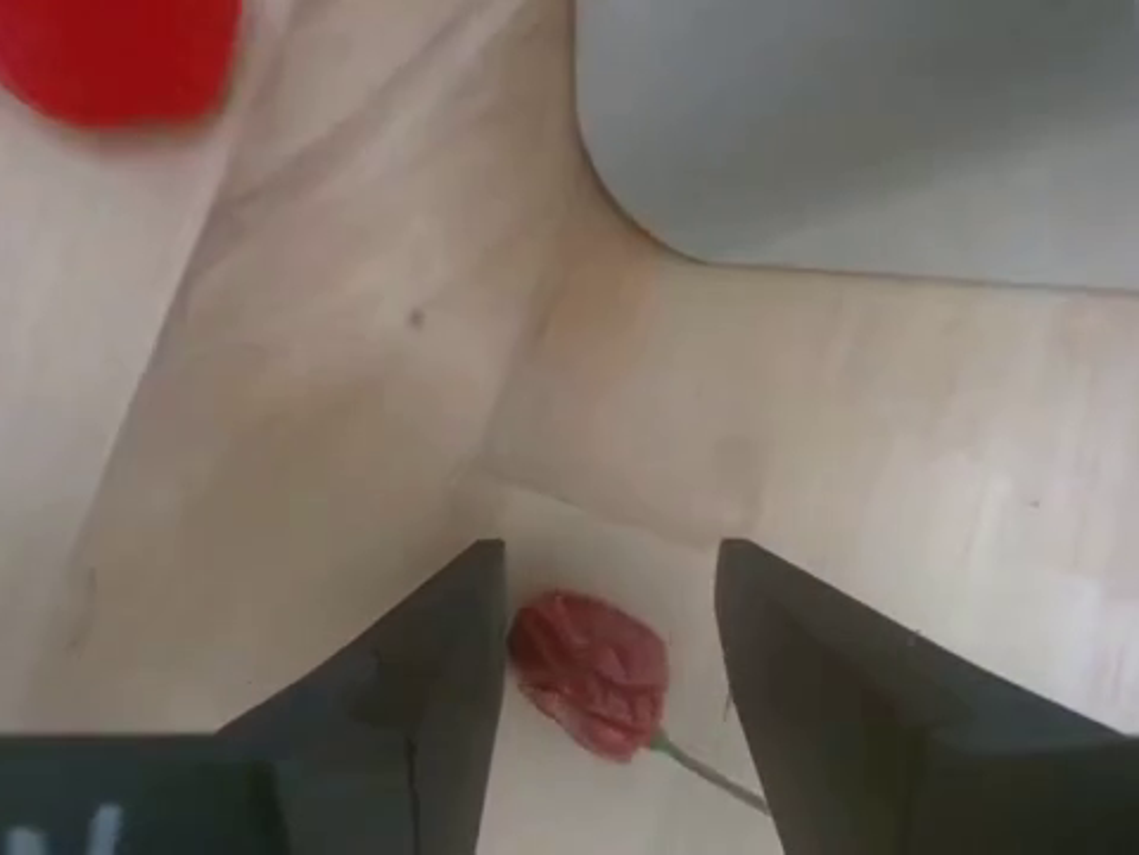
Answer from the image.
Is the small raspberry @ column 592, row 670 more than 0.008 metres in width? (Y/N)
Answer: Y
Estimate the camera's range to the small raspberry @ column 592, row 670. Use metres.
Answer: 0.113 metres
